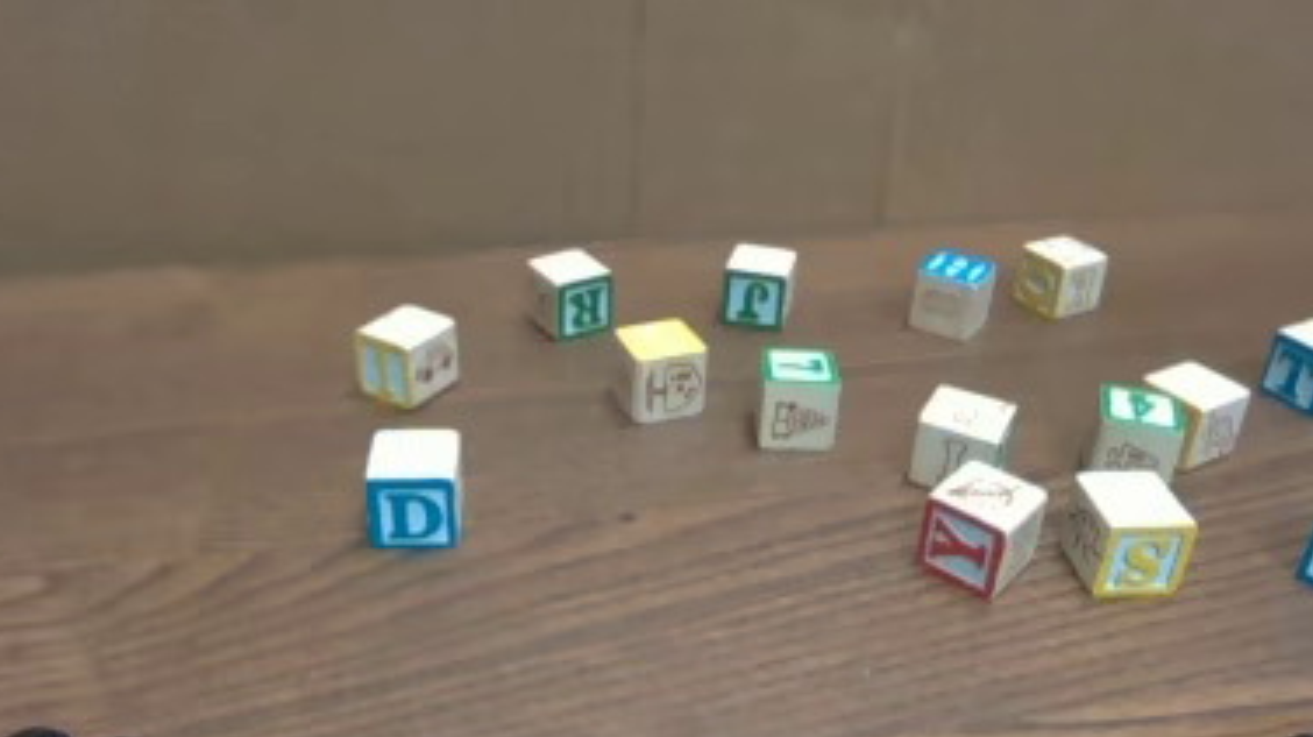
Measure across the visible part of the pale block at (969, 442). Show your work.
True size ≈ 3.5 cm
Opposite edges: (916, 432), (1012, 451)
Apparent size = √((1012 − 916)² + (451 − 432)²) = 98 px
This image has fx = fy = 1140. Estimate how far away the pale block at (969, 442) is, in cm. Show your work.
Depth = focal length × true size ÷ apparent size = 1140 × 3.5 ÷ 98 = 40.7 cm
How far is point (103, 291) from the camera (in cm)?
55.8
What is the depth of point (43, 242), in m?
0.577
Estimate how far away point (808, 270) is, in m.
0.605
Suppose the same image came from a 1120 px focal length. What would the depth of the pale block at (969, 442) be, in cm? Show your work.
Depth = focal length × true size ÷ apparent size = 1120 × 3.5 ÷ 98 = 40.0 cm
